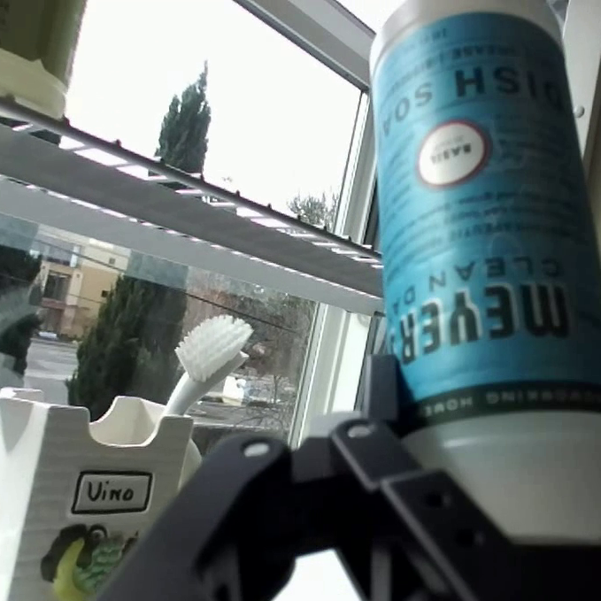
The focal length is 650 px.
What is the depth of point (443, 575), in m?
0.080
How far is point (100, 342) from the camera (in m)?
0.787
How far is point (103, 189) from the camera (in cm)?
35.9
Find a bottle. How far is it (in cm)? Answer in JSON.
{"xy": [496, 295], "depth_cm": 14.2}
